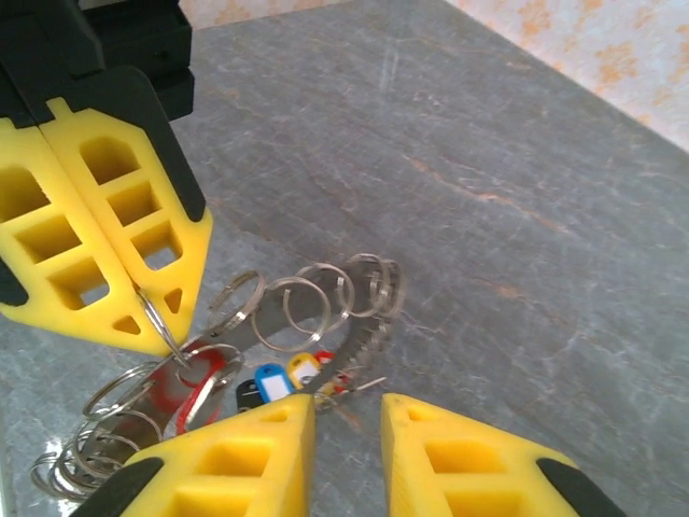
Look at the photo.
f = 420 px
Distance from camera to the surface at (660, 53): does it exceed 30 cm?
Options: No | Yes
Yes
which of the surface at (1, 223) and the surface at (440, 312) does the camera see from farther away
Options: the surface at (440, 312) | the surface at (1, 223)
the surface at (440, 312)
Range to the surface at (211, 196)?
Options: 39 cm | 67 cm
39 cm
